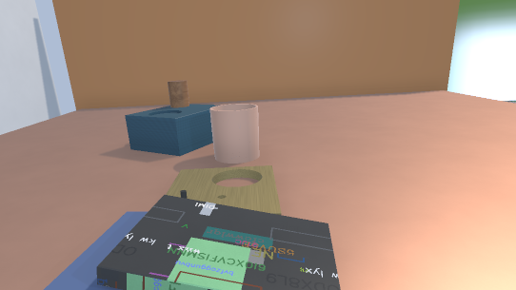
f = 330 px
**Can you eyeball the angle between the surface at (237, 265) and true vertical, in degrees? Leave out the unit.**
80

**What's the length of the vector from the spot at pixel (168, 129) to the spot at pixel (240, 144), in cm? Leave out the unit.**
10.6

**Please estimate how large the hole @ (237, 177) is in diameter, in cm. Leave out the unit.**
4.8

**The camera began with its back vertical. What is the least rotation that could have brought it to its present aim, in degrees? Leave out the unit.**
15

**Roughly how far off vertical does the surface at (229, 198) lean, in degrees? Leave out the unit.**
89

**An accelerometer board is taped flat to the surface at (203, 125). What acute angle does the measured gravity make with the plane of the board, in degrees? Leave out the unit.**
0

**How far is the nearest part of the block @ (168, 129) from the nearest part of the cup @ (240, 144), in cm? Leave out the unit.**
4.3

